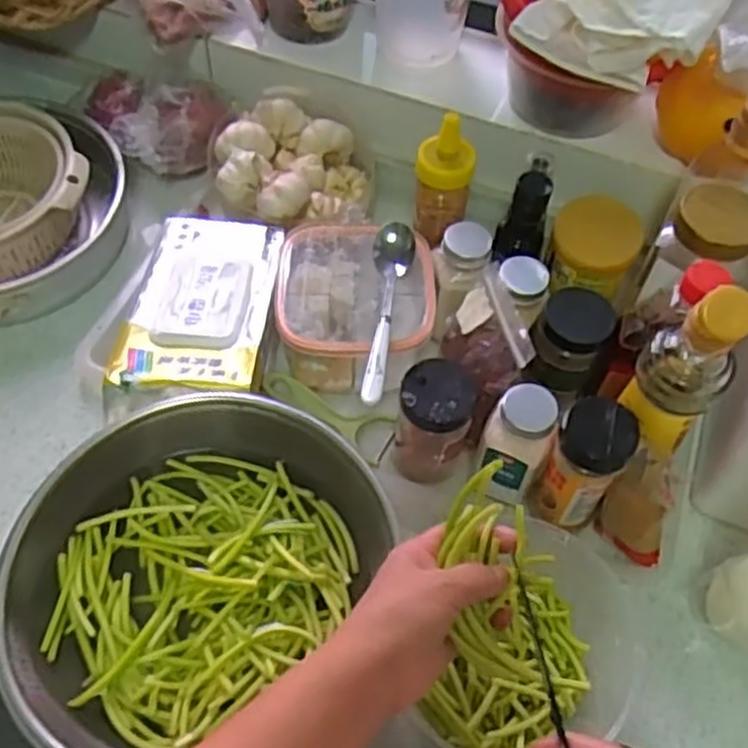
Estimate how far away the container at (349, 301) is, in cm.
70.7
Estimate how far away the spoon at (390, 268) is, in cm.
63.4
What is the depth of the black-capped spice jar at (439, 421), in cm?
62.9
